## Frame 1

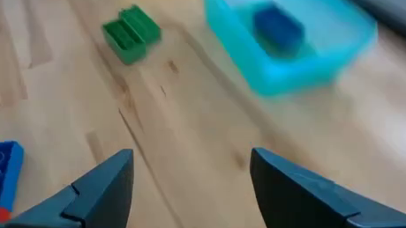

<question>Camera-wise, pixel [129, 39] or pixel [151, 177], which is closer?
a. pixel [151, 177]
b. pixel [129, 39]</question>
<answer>a</answer>
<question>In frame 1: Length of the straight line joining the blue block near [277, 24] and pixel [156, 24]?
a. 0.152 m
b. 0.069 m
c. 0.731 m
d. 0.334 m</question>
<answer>a</answer>
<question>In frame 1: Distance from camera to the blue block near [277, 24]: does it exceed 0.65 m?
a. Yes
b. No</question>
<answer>b</answer>
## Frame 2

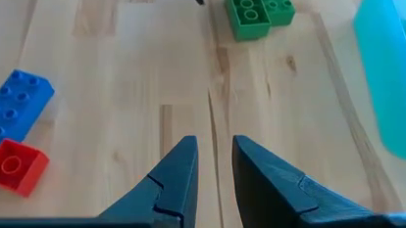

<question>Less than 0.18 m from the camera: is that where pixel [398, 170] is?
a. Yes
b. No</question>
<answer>b</answer>
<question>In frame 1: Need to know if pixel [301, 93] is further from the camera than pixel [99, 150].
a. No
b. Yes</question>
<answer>b</answer>
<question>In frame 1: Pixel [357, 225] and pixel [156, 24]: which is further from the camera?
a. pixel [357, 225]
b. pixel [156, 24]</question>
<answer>b</answer>
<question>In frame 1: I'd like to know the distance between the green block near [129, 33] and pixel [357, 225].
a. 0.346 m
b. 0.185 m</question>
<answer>a</answer>
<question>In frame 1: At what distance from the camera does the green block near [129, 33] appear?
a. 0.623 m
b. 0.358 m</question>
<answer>b</answer>
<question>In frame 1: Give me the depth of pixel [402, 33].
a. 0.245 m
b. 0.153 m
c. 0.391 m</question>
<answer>c</answer>
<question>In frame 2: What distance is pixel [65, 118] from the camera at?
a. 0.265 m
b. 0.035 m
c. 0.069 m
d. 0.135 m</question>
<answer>a</answer>
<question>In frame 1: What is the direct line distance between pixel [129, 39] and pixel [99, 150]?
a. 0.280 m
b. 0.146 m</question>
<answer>b</answer>
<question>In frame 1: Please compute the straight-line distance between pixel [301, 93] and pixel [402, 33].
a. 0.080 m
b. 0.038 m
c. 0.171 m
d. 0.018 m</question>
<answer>c</answer>
